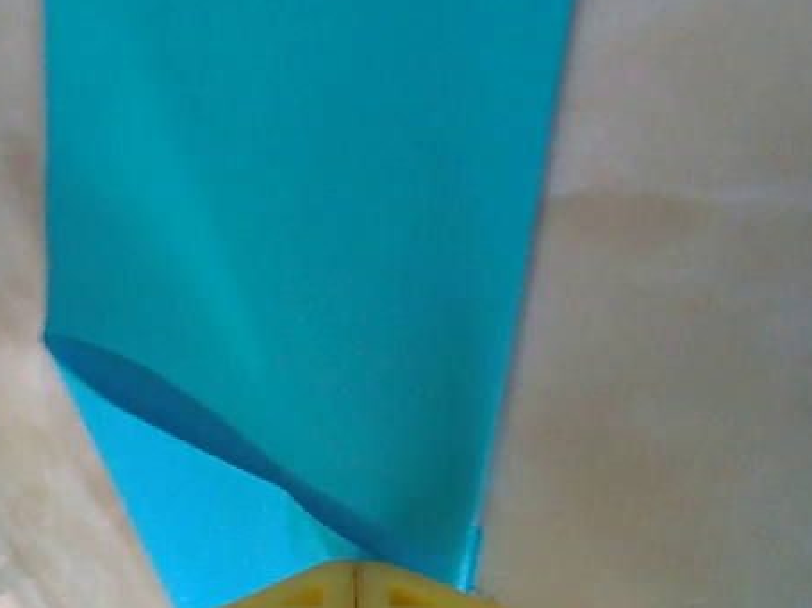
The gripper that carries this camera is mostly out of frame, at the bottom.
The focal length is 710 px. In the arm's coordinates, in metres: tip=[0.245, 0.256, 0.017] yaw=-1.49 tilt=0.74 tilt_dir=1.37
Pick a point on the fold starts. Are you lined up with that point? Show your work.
Fold starts: at (200, 419)
Going straight down, the gripper lands at: (392, 573)
Error right in the picture ≈ -0.041 m
Error up in the picture ≈ 0.012 m
Picture right, in the arm's axes = (cos(yaw), sin(yaw)) = (cos(-1.49), sin(-1.49)) = (0.081, -0.997)
Picture up, in the arm's axes = (-sin(yaw), cos(yaw)) = (0.997, 0.081)
Move = error right · picture right + error up · picture up = -0.041 · (0.081, -0.997) + 0.012 · (0.997, 0.081) = (0.009, 0.042) m
Target = tip + move = (0.245, 0.256) + (0.009, 0.042) = (0.254, 0.298) m
Length of the move = √(0.009² + 0.042²) = 0.043 m
Lined up (within 0.02 m)? 0.043 ≥ 0.02, so no
